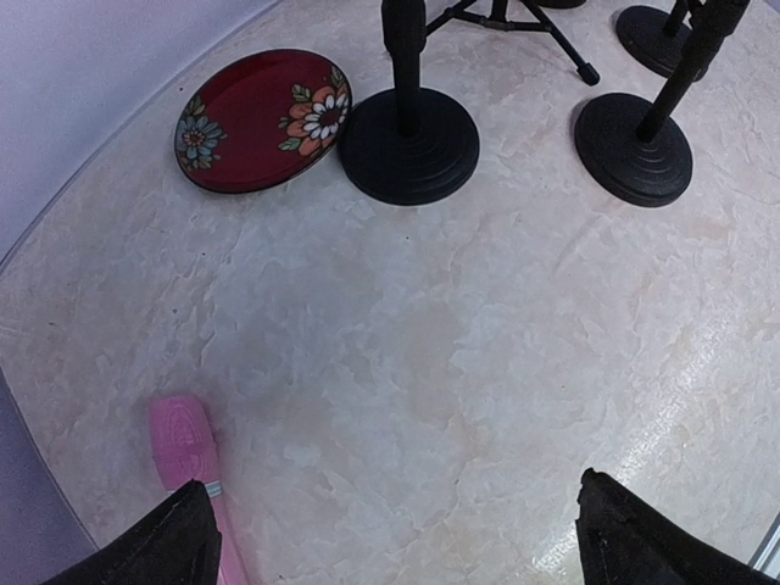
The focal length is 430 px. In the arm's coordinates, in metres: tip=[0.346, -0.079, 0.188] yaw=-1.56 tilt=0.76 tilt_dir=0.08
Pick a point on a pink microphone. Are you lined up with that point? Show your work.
Pink microphone: pixel (183, 439)
Going straight down, the gripper lands at: (416, 455)
Offset right in the picture ≈ -0.145 m
Offset up in the picture ≈ 0.008 m
Picture right, in the arm's axes = (cos(yaw), sin(yaw)) = (cos(-1.56), sin(-1.56)) = (0.011, -1.000)
Picture up, in the arm's axes = (-sin(yaw), cos(yaw)) = (1.000, 0.011)
Move = offset right * picture right + offset up * picture up = -0.145 * (0.011, -1.000) + 0.008 * (1.000, 0.011) = (0.006, 0.145) m
New position = tip + move = (0.346, -0.079) + (0.006, 0.145) = (0.352, 0.066) m
Length of the move = sqrt(0.006^2 + 0.145^2) = 0.145 m
Lined up (within 0.02 m)? 0.145 >= 0.02, so no
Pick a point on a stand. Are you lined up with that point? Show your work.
Stand: pixel (496, 21)
Going straight down, the gripper lands at: (416, 455)
Offset right in the picture ≈ 0.095 m
Offset up in the picture ≈ 0.367 m
Picture right, in the arm's axes = (cos(yaw), sin(yaw)) = (cos(-1.56), sin(-1.56)) = (0.011, -1.000)
Picture up, in the arm's axes = (-sin(yaw), cos(yaw)) = (1.000, 0.011)
Move = offset right * picture right + offset up * picture up = 0.095 * (0.011, -1.000) + 0.367 * (1.000, 0.011) = (0.368, -0.091) m
New position = tip + move = (0.346, -0.079) + (0.368, -0.091) = (0.714, -0.170) m
Length of the move = sqrt(0.368^2 + (-0.091)^2) = 0.379 m
Lined up (within 0.02 m)? 0.379 >= 0.02, so no
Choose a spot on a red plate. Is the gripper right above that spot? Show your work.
Red plate: pixel (269, 115)
Going straight down, the gripper lands at: (416, 455)
Offset right in the picture ≈ -0.114 m
Offset up in the picture ≈ 0.272 m
Picture right, in the arm's axes = (cos(yaw), sin(yaw)) = (cos(-1.56), sin(-1.56)) = (0.011, -1.000)
Picture up, in the arm's axes = (-sin(yaw), cos(yaw)) = (1.000, 0.011)
Move = offset right * picture right + offset up * picture up = -0.114 * (0.011, -1.000) + 0.272 * (1.000, 0.011) = (0.271, 0.117) m
New position = tip + move = (0.346, -0.079) + (0.271, 0.117) = (0.617, 0.038) m
Length of the move = sqrt(0.271^2 + 0.117^2) = 0.295 m
Lined up (within 0.02 m)? 0.295 >= 0.02, so no
